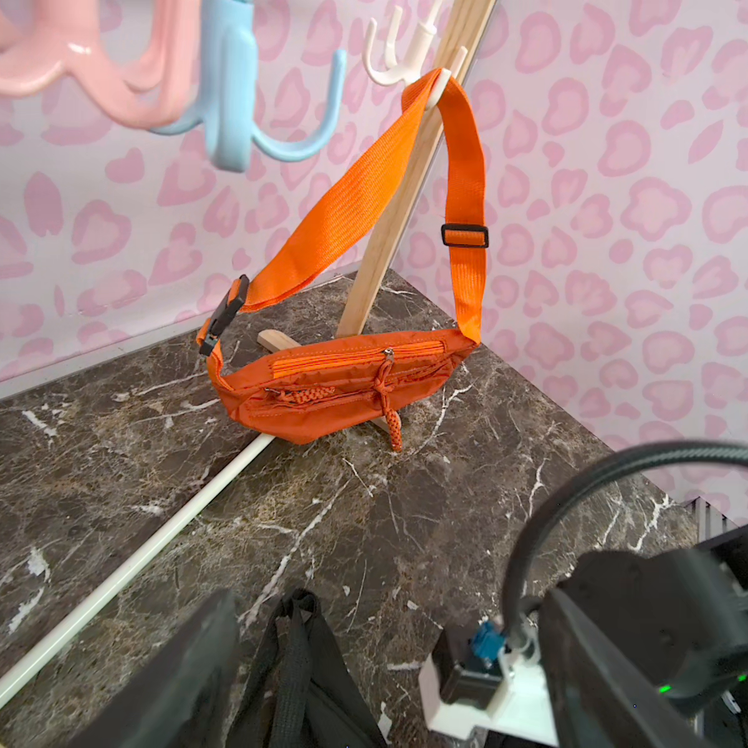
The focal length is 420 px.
Input: Which direction in the image, down or up, should the orange bag seen at [310, 391] be moved toward the orange strap seen at [347, 211]? Return JSON.
Output: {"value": "up"}
Input: camera-relative depth of the orange strap seen at [347, 211] versus the orange bag seen at [310, 391]: closer or farther? Return JSON.
Output: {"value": "closer"}
Input: Direction to move the orange strap seen at [347, 211] so it's aligned with the gripper (right/left, image frame)? Return JSON.
Output: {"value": "right"}
Input: To keep away from the orange bag seen at [310, 391], should the gripper head left or head right? Return JSON.
Output: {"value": "right"}
